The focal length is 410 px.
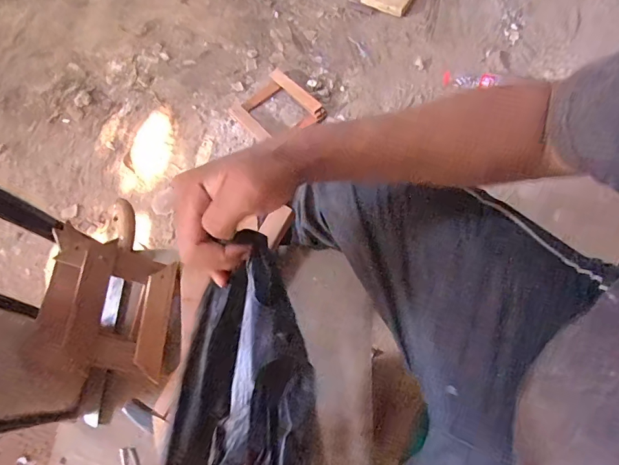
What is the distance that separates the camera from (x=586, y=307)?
1.355 ft

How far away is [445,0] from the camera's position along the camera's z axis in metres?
1.369

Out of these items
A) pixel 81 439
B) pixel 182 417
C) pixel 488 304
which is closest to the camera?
pixel 182 417

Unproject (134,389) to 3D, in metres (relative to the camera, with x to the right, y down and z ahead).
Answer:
(-0.243, 0.217, 0.565)

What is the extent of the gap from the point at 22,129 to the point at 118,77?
34.3 cm

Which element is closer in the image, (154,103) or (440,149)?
(440,149)

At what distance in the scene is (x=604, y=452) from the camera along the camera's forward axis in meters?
0.261

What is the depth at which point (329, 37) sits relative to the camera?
4.502ft

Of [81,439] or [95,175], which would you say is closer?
[81,439]

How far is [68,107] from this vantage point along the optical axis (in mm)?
1339

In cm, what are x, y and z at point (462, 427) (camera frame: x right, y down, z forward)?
(15.5, 19.6, 41.2)

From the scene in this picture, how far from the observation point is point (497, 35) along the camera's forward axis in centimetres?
129.6

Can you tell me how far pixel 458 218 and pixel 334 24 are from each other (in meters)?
1.171

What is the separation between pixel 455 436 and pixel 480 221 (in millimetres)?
224

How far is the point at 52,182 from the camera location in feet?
3.733

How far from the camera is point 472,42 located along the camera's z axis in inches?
51.93

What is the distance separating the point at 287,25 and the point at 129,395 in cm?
126.8

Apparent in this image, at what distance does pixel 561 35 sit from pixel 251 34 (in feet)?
3.218

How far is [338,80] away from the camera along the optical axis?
1301 millimetres

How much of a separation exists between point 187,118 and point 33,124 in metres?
0.514

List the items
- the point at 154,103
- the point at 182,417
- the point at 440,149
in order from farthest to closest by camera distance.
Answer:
the point at 154,103 > the point at 440,149 > the point at 182,417

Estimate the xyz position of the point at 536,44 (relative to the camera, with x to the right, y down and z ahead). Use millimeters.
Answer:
(699, -578, 1254)

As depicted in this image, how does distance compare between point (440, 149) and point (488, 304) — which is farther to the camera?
point (488, 304)
